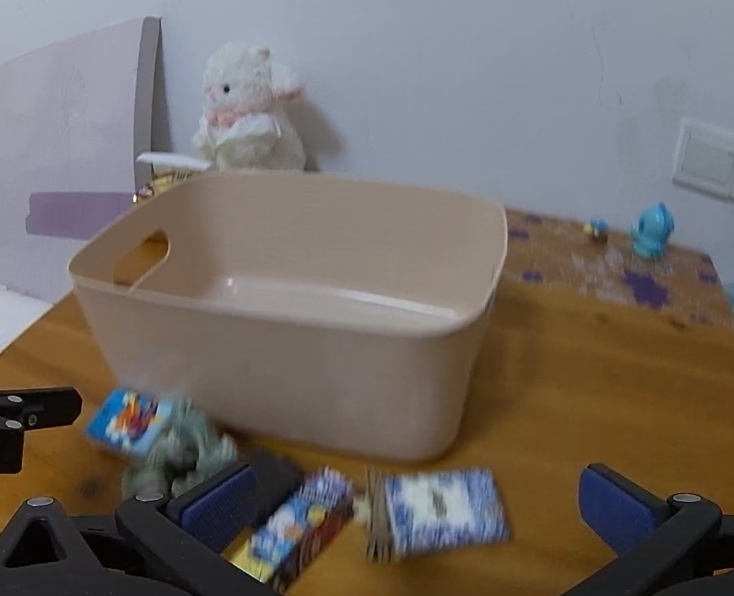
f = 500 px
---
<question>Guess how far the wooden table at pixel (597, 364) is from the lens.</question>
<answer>roughly 391 mm</answer>
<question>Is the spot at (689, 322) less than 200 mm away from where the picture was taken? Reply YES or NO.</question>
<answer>NO</answer>
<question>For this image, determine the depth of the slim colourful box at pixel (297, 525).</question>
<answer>roughly 253 mm</answer>
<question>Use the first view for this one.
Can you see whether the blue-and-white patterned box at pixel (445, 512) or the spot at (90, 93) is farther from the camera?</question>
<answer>the spot at (90, 93)</answer>
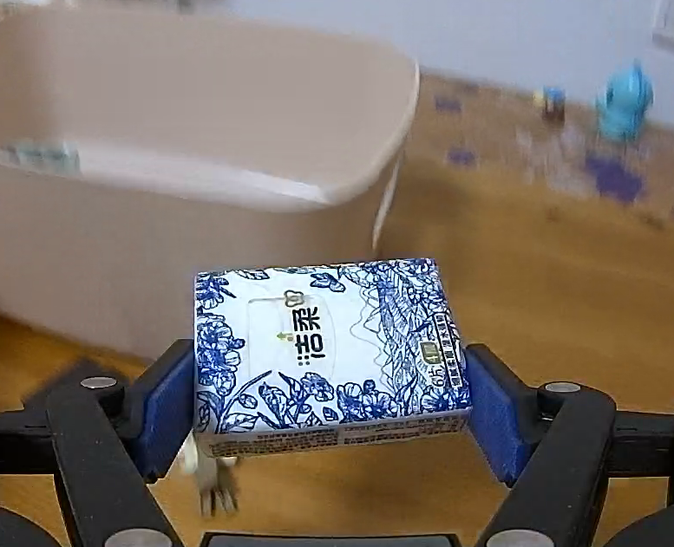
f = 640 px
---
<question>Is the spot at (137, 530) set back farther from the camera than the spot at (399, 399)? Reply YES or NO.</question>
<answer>NO</answer>
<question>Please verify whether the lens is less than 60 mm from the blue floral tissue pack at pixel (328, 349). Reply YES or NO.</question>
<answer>NO</answer>
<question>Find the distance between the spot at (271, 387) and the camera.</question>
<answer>roughly 127 mm</answer>
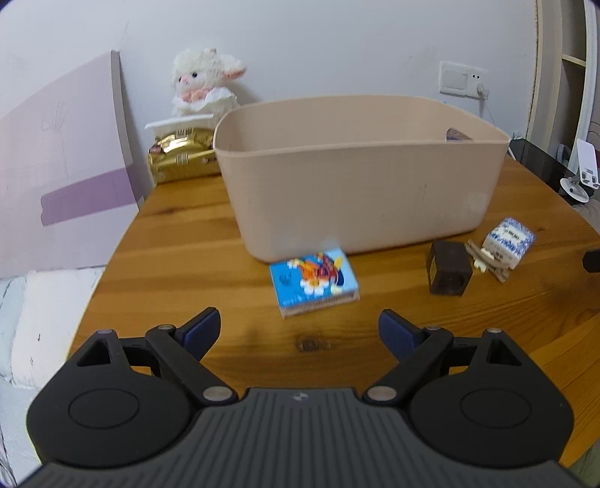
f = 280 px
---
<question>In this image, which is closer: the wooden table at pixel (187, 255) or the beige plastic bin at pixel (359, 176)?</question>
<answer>the beige plastic bin</answer>
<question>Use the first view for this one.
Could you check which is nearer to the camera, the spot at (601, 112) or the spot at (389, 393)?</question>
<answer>the spot at (389, 393)</answer>
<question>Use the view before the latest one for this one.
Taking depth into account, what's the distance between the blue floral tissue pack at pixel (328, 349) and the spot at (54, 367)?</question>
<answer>roughly 229 mm</answer>
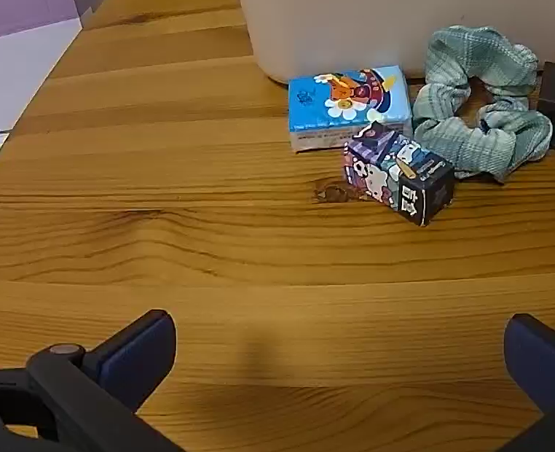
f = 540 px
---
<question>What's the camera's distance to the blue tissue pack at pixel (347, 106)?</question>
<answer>roughly 282 mm</answer>
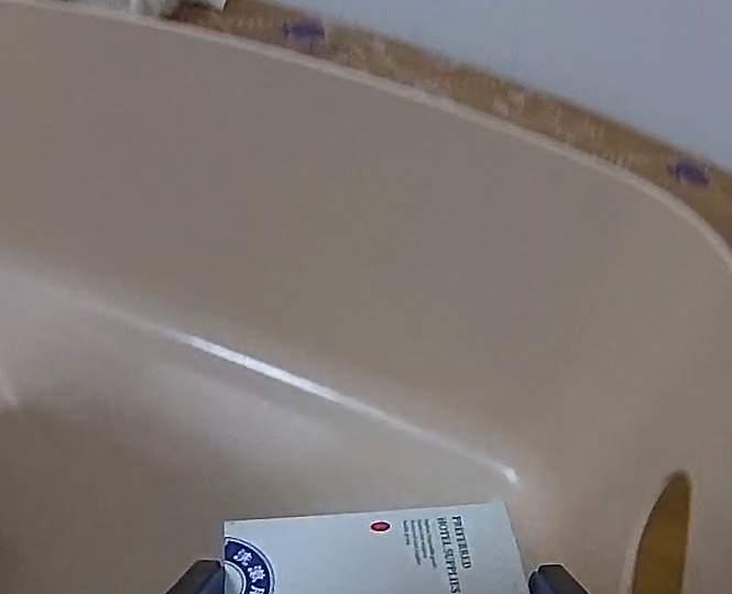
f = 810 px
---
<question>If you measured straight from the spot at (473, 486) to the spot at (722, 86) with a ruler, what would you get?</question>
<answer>roughly 317 mm</answer>
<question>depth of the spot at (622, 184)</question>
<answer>roughly 209 mm</answer>
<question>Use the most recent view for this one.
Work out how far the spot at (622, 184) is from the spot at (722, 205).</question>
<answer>roughly 269 mm</answer>
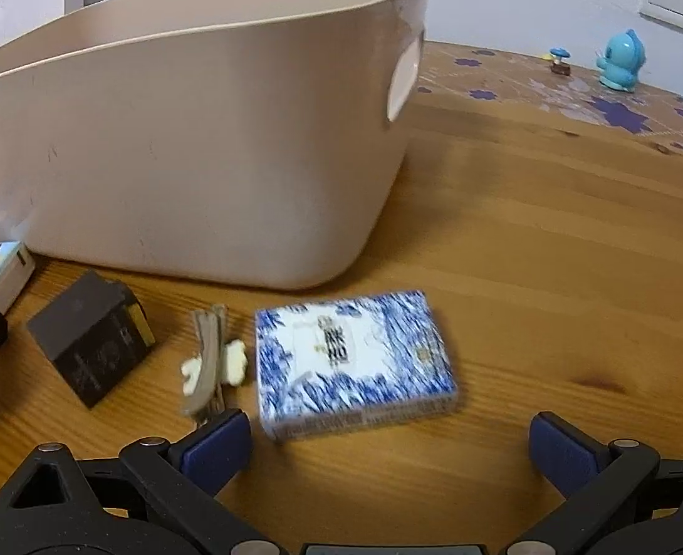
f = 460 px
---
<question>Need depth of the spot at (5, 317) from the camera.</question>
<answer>roughly 211 mm</answer>
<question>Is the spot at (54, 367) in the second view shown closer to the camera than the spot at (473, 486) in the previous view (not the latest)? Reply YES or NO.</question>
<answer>NO</answer>
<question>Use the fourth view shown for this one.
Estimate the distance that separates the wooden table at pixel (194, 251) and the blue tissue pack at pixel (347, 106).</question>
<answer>roughly 110 mm</answer>
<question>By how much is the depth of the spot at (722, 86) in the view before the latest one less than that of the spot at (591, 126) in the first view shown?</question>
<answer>126 mm</answer>
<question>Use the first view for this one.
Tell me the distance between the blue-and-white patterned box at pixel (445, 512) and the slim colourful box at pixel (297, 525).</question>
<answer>roughly 82 mm</answer>
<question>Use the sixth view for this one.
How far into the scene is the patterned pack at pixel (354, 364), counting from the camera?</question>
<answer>roughly 149 mm</answer>
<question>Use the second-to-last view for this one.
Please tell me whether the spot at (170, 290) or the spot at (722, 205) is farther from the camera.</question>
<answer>the spot at (722, 205)</answer>
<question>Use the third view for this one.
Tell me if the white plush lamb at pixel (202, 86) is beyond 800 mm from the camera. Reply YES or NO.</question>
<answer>NO</answer>
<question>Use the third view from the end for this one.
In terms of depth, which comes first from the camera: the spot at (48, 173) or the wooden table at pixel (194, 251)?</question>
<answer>the wooden table at pixel (194, 251)</answer>
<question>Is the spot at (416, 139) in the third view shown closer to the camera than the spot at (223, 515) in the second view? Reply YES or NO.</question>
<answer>NO</answer>
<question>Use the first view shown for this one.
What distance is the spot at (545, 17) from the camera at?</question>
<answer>roughly 523 mm</answer>
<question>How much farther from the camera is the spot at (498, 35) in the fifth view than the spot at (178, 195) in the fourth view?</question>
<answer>195 mm</answer>
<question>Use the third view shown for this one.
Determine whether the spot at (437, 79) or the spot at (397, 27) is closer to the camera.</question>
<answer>the spot at (397, 27)</answer>
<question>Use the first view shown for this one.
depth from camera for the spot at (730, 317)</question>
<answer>roughly 449 mm</answer>
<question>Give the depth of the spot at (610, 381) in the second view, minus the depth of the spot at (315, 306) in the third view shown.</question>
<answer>109 mm</answer>
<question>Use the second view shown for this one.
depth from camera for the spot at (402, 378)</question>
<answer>roughly 130 mm</answer>
